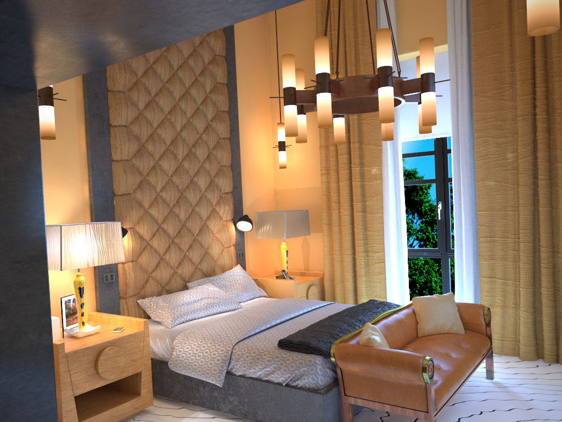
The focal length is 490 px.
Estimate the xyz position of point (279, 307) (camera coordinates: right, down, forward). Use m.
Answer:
(-0.01, 0.74, 4.17)

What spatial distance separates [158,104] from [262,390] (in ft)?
9.03

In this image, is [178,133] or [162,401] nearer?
[162,401]

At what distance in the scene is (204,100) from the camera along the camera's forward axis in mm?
5011

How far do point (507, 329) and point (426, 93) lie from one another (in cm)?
261

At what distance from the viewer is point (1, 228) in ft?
7.32

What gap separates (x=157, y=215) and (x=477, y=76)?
3220 millimetres

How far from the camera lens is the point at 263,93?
5.95 meters

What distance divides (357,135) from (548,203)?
1.95 metres

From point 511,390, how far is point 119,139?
12.2 feet

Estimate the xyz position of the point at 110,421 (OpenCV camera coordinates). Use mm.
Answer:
(-1160, 1359, 3311)

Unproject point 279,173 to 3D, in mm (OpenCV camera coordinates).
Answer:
(-24, -595, 6053)

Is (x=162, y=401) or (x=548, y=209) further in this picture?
(x=548, y=209)

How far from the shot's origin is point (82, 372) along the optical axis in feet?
10.3

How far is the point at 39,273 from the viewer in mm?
2372

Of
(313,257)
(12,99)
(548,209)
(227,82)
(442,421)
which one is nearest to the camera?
(12,99)

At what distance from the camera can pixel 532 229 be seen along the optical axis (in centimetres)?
427

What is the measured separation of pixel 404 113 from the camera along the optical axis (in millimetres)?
5317

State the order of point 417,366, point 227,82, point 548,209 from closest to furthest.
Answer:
point 417,366 → point 548,209 → point 227,82

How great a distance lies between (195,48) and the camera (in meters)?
4.93

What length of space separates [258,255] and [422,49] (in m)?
3.35

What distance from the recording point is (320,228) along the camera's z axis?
5750 millimetres

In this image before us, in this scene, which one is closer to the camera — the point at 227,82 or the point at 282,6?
the point at 282,6
